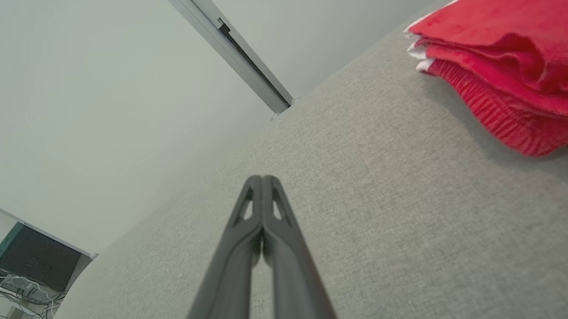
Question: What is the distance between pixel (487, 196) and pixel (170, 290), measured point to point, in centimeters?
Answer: 30.1 cm

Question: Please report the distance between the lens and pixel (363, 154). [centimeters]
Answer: 24.3 cm

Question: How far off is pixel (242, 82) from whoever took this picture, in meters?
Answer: 0.688 m

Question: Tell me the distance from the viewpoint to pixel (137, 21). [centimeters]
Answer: 59.0 cm

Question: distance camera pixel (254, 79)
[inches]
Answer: 27.2 in

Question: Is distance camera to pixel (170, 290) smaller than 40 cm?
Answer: Yep

